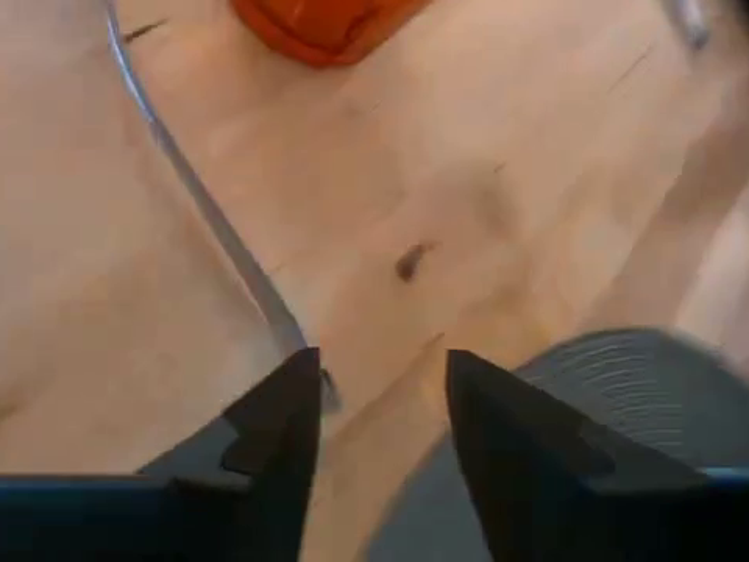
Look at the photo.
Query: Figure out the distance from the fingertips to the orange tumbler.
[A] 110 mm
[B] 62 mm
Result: [A]
